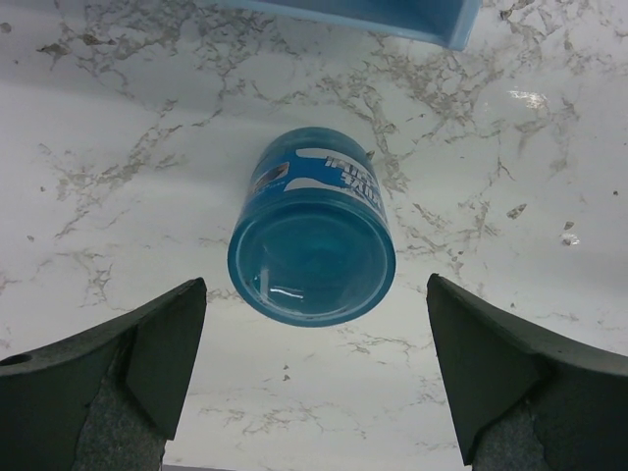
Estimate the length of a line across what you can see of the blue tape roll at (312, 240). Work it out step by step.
Actual size ≈ 9.1 cm
Edges: (282, 135), (327, 326)
Size in pixels = √((327 - 282)² + (326 - 135)²) = 196 px
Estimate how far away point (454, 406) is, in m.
0.12
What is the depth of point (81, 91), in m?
0.18
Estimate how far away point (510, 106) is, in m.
0.18
